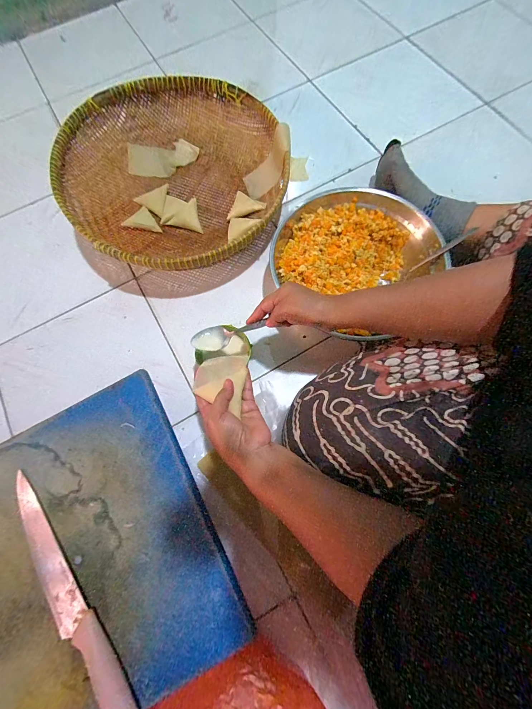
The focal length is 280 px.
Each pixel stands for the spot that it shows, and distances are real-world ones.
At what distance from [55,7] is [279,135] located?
85.9 cm

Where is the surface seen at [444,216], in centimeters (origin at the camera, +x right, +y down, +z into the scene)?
(31.3, -24.2, 49.7)

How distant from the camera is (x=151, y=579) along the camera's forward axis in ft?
0.998

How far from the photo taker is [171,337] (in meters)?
0.527

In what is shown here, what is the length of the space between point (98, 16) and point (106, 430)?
1203 mm

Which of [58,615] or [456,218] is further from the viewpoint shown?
[456,218]

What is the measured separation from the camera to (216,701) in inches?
11.56

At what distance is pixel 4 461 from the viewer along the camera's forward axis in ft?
1.155

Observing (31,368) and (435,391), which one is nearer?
(435,391)

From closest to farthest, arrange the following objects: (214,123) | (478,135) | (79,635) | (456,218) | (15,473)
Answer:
(79,635) < (15,473) < (456,218) < (214,123) < (478,135)

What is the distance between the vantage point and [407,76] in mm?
730

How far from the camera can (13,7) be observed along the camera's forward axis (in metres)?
0.757

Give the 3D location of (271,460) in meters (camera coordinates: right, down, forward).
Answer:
(0.006, 0.122, 0.324)

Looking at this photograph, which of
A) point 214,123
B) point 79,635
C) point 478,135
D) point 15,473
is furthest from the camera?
point 478,135

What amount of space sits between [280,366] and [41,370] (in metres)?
0.435

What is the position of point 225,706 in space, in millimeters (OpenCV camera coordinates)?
(-42, 362, 291)

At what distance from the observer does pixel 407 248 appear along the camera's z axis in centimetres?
52.3

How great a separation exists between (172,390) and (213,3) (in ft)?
3.550

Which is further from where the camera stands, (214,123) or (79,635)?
(214,123)

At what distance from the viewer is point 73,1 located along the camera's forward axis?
804 millimetres

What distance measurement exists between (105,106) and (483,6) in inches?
39.73

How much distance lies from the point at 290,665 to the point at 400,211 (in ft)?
2.270

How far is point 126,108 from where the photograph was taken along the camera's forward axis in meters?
0.588
